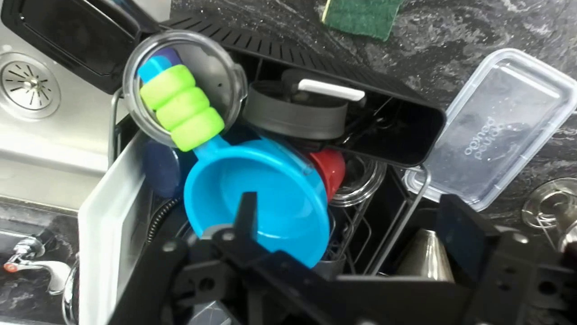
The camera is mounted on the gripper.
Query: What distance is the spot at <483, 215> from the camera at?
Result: The depth is 0.519 m.
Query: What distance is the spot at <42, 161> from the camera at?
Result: The depth is 0.600 m.
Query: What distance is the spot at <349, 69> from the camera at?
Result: The depth is 0.332 m.
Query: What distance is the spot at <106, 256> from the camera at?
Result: The depth is 0.246 m.
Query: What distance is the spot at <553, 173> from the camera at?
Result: The depth is 0.485 m.
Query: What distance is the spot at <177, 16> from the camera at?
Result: The depth is 0.381 m.
